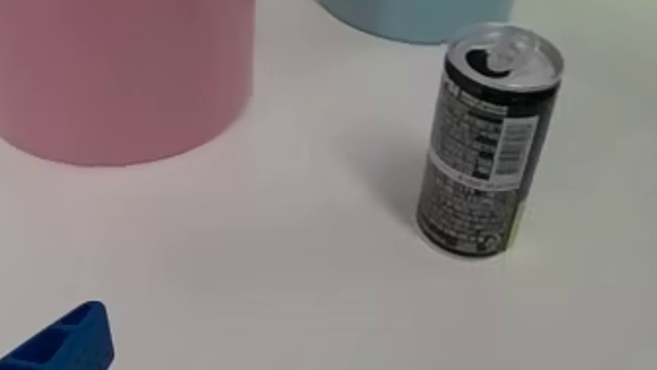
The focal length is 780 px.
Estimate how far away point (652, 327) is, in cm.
35.3
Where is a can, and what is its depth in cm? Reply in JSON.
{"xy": [496, 99], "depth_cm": 32.4}
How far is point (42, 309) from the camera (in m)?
0.327
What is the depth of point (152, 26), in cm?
36.4
